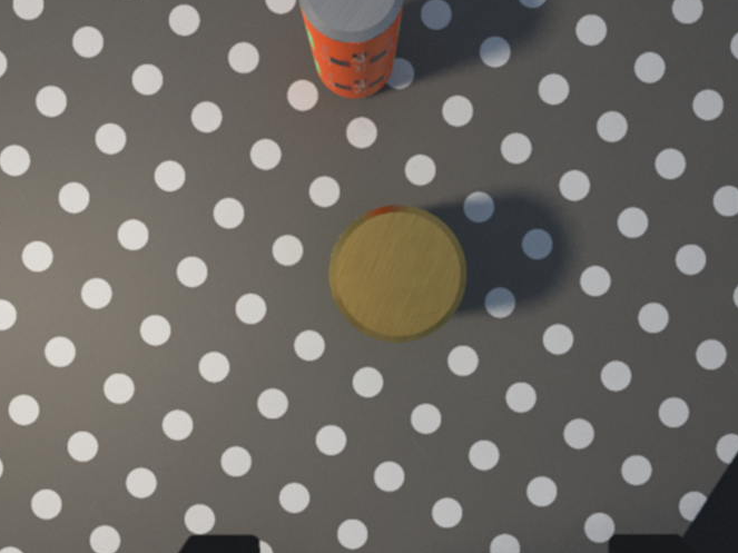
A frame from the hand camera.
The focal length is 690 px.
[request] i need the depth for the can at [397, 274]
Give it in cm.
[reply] It's 36.4 cm away.
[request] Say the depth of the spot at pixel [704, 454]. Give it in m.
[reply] It's 0.480 m away.
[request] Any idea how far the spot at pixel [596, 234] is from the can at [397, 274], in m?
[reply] Just about 0.182 m.
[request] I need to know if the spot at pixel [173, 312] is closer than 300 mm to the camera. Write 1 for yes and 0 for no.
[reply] 0
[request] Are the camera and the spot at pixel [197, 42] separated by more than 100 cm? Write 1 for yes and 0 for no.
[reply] 0
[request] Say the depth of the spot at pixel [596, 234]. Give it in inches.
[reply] That's 18.7 in.
